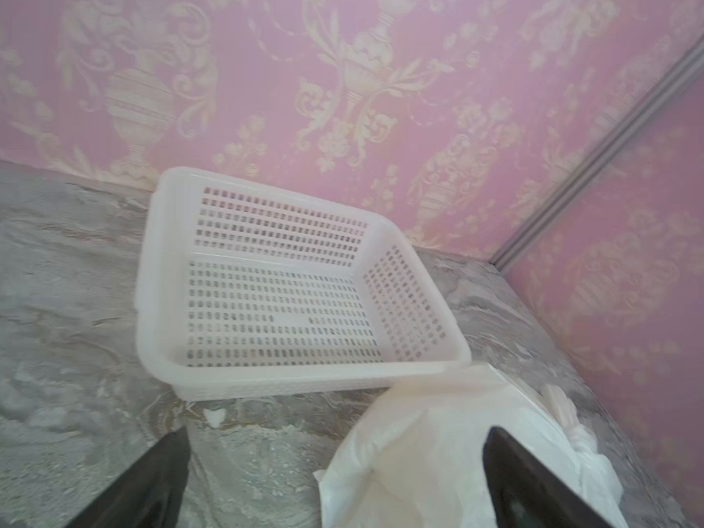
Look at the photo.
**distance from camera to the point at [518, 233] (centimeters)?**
88.8

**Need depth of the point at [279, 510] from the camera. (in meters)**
0.292

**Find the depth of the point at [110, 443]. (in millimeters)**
264

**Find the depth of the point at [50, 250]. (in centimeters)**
34.8

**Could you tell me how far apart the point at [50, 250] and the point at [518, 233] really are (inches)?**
37.2

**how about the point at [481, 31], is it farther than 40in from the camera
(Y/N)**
N.

